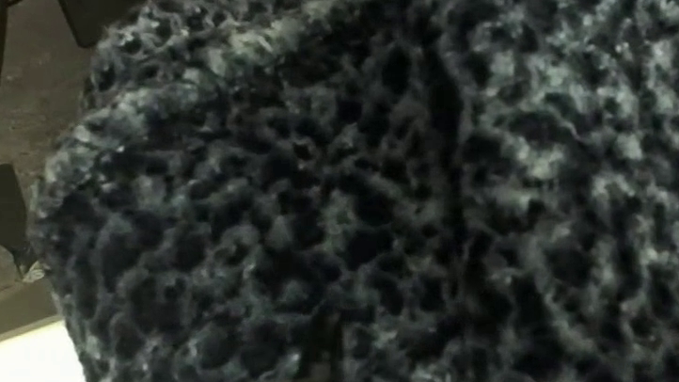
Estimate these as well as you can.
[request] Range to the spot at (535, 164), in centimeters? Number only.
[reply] 15.0
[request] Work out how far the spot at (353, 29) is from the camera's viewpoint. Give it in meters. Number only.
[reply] 0.224
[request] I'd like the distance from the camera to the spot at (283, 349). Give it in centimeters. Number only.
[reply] 17.8
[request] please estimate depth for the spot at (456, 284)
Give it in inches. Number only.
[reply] 7.0
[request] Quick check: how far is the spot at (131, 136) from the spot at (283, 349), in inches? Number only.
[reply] 3.0
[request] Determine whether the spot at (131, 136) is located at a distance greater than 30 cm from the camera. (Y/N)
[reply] N
